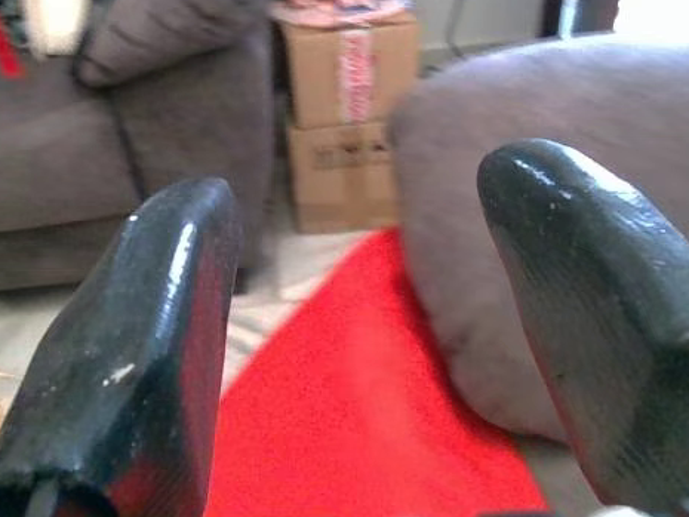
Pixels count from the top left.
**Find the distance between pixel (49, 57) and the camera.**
Approx. 89.1 centimeters

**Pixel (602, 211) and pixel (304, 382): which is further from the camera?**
Pixel (304, 382)

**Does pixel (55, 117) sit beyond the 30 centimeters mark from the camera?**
Yep

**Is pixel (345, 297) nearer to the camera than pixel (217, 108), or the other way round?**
Pixel (345, 297)

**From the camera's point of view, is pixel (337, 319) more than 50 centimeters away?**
Nope

